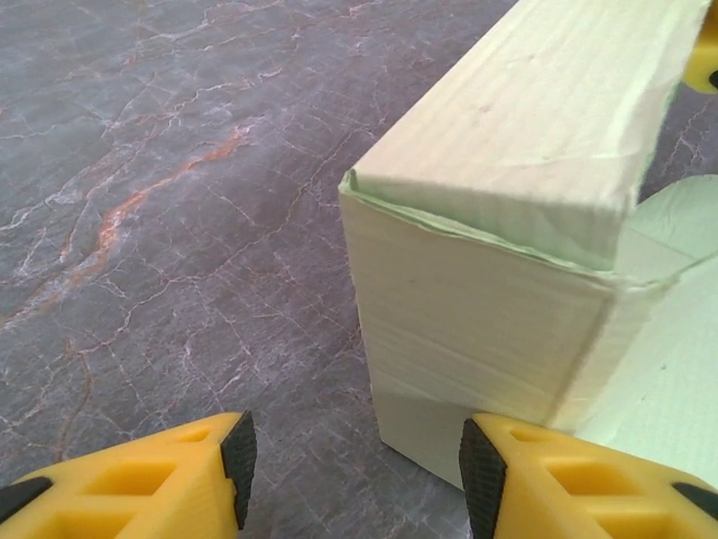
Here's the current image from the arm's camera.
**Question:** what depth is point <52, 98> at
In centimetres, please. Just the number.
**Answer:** 21.5

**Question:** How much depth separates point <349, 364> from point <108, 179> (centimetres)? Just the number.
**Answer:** 3.7

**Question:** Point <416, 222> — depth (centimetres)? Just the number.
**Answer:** 6.7

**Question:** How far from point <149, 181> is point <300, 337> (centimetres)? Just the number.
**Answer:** 10.0

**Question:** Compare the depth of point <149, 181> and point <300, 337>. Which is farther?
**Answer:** point <149, 181>

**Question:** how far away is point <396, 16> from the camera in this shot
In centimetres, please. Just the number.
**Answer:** 29.3

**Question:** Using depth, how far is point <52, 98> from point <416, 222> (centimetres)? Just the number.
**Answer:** 23.0

